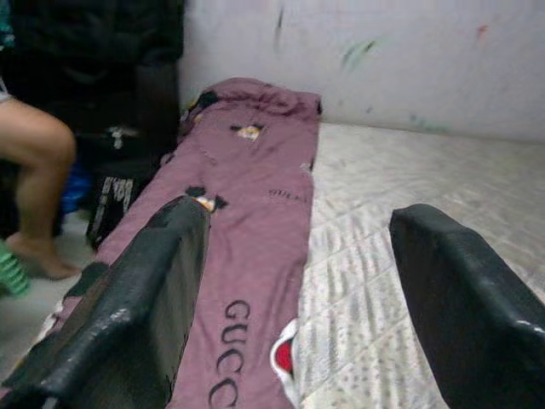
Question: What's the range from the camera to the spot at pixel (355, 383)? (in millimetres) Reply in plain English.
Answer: From where the picture was taken, the spot at pixel (355, 383) is about 504 millimetres away.

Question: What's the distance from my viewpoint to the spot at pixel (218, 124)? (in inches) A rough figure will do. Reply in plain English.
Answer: The spot at pixel (218, 124) has a depth from the camera of 49 inches.

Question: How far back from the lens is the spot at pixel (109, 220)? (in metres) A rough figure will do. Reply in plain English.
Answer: The spot at pixel (109, 220) lies at roughly 1.18 metres from the camera.

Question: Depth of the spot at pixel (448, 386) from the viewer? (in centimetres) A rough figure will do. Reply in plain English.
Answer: Relative to the camera, the spot at pixel (448, 386) sits at a depth of 7 centimetres.

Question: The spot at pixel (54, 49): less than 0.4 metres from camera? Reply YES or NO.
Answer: NO

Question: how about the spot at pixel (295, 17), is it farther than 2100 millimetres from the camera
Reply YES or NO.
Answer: NO

